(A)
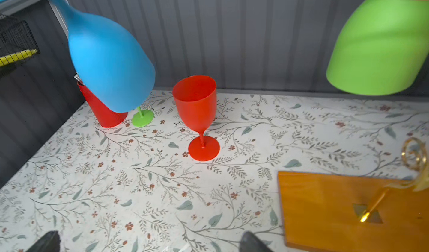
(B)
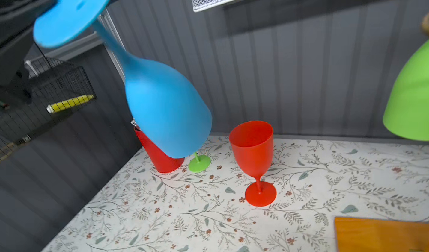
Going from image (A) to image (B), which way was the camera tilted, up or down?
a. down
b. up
b.

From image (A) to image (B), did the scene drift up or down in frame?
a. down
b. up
a.

